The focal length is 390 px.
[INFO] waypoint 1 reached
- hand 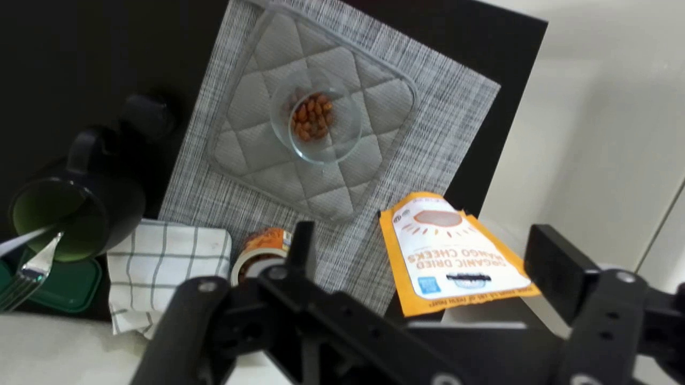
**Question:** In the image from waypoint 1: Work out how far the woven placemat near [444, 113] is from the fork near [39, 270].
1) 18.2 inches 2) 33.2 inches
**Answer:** 1) 18.2 inches

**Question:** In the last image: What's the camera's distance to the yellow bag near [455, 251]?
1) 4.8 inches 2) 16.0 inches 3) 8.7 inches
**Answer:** 2) 16.0 inches

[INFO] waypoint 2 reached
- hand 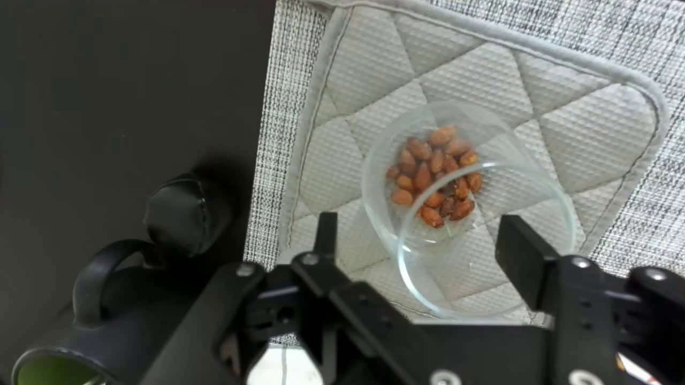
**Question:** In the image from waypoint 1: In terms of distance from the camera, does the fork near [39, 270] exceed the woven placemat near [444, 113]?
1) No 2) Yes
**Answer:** 1) No

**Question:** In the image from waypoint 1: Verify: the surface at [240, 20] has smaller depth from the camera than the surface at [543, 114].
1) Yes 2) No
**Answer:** 1) Yes

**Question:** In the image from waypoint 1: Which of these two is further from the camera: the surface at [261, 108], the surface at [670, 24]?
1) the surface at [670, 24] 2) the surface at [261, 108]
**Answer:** 1) the surface at [670, 24]

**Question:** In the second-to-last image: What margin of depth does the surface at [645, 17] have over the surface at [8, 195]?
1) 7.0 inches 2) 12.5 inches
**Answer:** 1) 7.0 inches

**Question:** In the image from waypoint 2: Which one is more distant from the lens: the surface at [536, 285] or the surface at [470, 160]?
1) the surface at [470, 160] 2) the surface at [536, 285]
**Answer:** 1) the surface at [470, 160]

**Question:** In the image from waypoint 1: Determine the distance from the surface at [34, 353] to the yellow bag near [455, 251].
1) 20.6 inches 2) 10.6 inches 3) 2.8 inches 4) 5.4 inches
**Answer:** 1) 20.6 inches

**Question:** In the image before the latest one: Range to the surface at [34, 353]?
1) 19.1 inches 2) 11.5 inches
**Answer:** 1) 19.1 inches

